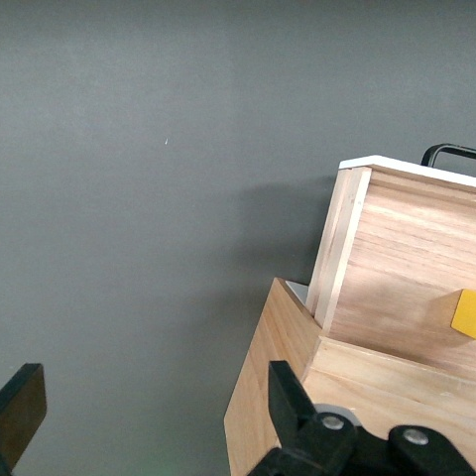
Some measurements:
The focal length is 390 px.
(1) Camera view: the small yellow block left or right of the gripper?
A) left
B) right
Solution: B
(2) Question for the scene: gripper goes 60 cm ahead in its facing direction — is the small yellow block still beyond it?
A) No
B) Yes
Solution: A
